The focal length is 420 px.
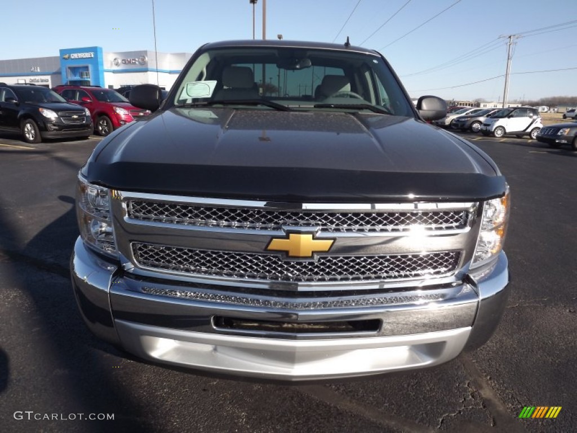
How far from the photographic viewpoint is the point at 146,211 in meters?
1.73

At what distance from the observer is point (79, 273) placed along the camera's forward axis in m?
1.88

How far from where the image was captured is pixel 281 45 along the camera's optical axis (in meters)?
3.46

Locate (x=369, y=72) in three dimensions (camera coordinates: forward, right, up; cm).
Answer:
(347, 67, 119)

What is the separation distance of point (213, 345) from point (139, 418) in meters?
0.72

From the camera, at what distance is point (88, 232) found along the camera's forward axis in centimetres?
192

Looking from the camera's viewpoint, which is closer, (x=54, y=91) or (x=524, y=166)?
(x=524, y=166)

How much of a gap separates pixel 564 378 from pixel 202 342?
2153mm

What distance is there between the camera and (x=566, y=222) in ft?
19.0

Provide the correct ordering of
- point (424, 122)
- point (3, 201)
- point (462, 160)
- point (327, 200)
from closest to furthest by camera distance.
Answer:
point (327, 200)
point (462, 160)
point (424, 122)
point (3, 201)

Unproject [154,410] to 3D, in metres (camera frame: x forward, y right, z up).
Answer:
(2.12, -0.68, -0.97)

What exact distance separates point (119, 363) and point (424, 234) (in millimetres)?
1879

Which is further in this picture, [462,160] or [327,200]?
[462,160]

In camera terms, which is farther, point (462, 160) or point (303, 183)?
point (462, 160)

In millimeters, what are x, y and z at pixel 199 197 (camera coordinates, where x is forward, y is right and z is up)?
(1658, -349, 74)

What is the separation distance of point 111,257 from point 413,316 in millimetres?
1308

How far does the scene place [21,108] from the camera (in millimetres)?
12359

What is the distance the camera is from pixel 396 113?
9.87 ft

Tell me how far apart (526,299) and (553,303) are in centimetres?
20

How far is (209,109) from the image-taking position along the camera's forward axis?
9.26 feet

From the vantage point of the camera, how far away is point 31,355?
2.50 metres

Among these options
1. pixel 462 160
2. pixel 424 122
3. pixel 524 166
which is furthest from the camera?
pixel 524 166

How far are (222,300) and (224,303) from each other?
2cm
